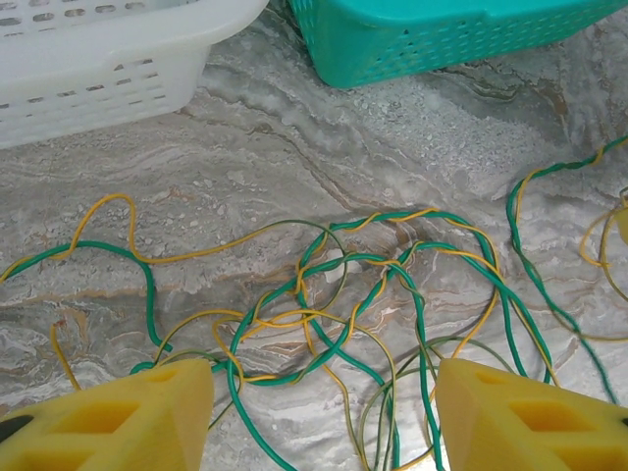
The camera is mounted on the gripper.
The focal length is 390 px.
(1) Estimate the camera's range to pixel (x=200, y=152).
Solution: 21.4 centimeters
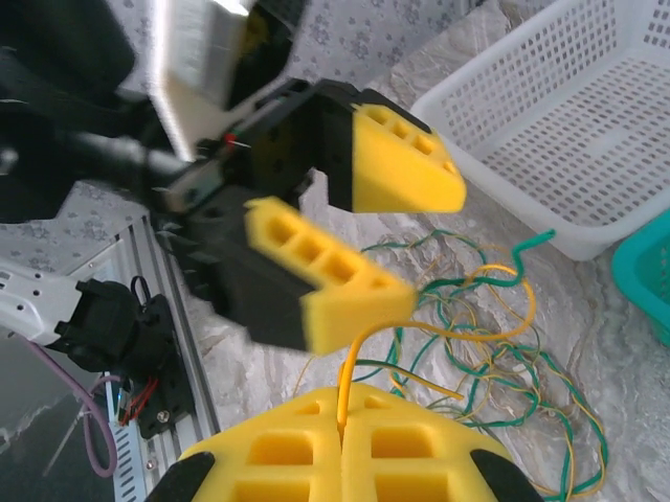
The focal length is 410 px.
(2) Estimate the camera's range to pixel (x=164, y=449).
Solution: 46.1 centimeters
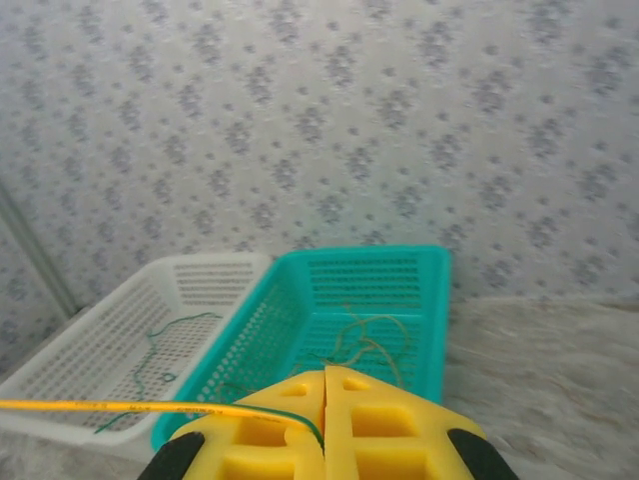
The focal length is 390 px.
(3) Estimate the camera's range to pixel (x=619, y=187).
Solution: 47.1 centimeters
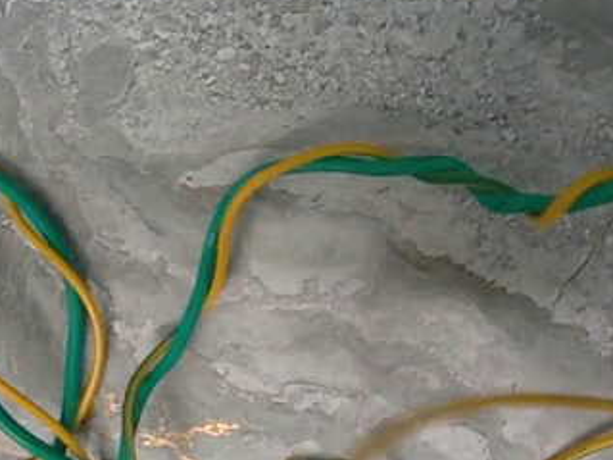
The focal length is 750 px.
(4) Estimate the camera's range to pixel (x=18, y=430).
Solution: 14.0 centimeters
